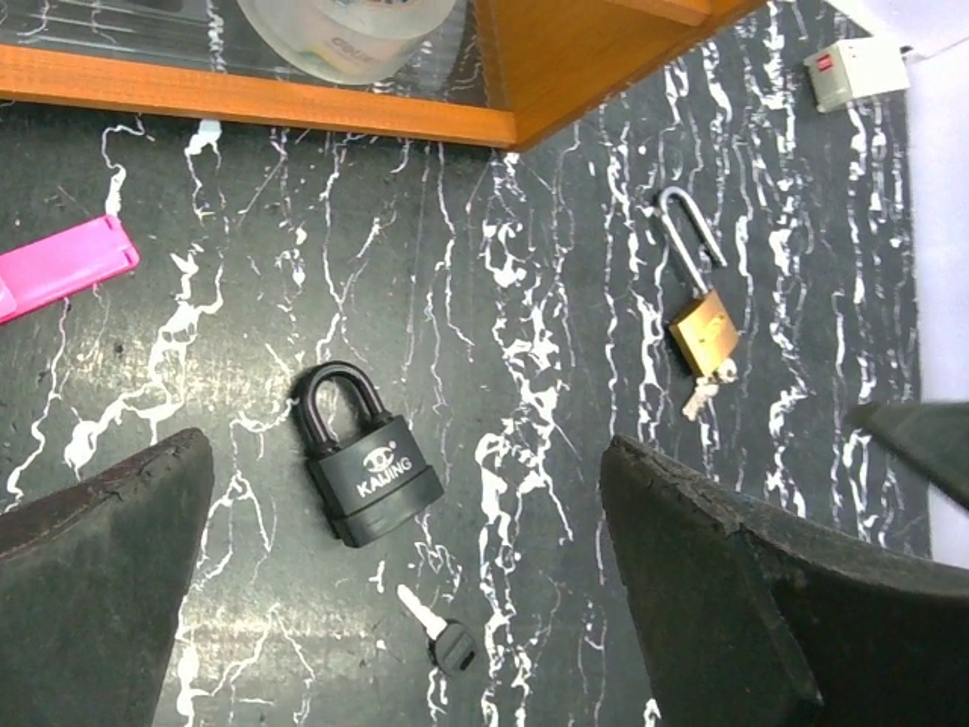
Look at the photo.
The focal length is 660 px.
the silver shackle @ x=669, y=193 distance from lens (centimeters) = 49.2
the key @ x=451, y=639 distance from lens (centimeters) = 35.8
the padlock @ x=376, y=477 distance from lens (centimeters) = 32.3
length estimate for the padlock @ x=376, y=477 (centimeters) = 8.8
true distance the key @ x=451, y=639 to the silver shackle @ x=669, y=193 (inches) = 14.0
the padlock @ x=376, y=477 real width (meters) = 0.054
